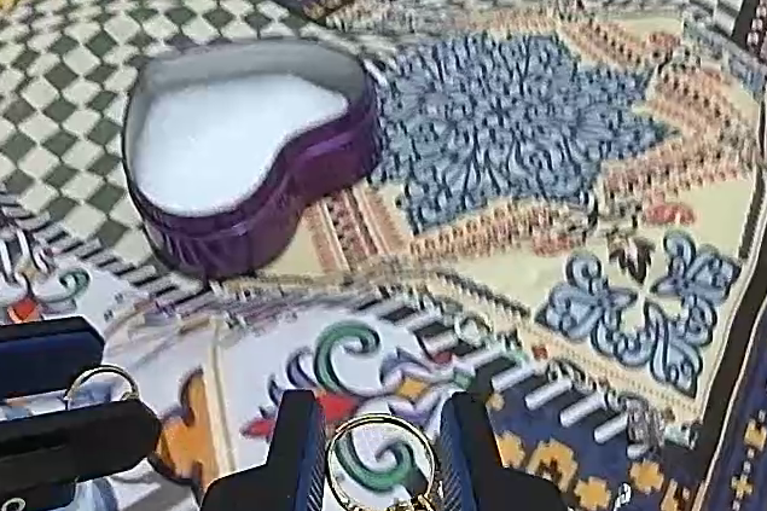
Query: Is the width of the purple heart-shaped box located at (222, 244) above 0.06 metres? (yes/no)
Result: yes
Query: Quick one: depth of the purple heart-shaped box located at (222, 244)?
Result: The camera is 0.252 metres from the purple heart-shaped box located at (222, 244).
